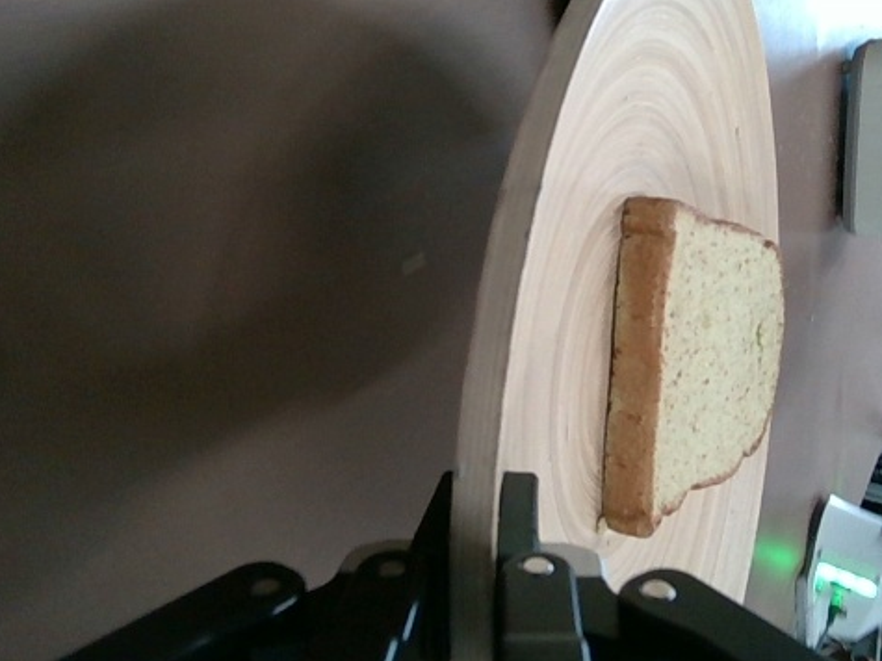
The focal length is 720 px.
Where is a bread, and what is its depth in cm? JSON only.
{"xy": [710, 355], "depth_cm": 25.7}
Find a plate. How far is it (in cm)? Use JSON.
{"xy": [617, 97], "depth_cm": 21.2}
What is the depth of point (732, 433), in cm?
28.1
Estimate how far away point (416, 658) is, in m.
0.102
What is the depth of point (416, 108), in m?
0.285
